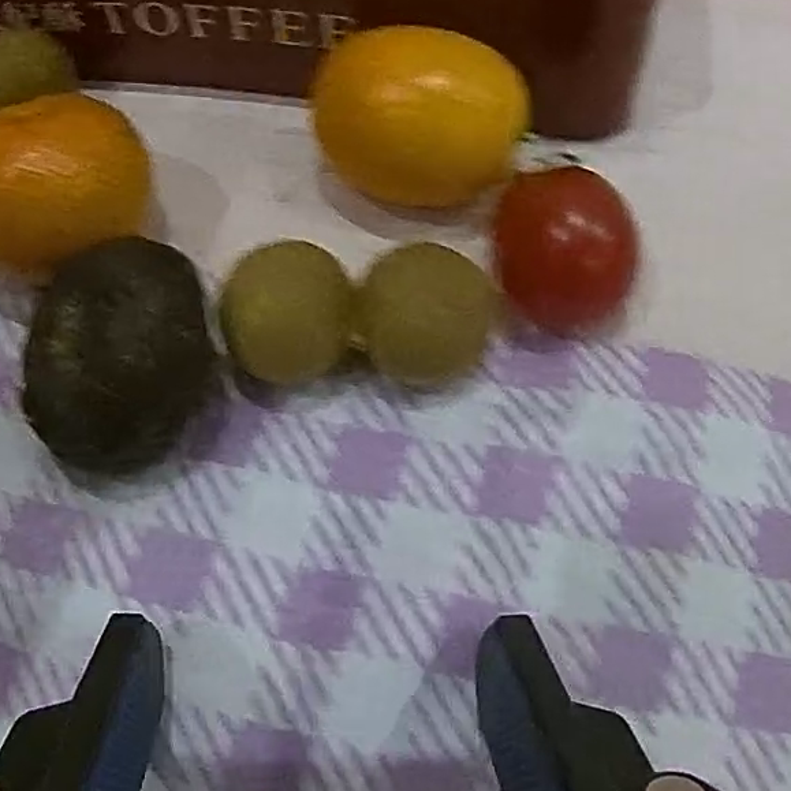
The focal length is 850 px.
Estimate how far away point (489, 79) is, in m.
0.141
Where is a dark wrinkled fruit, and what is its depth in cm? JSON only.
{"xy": [119, 353], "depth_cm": 12.5}
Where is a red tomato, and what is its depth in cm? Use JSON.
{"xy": [567, 242], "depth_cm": 13.4}
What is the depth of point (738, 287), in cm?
15.1
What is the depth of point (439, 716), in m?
0.121
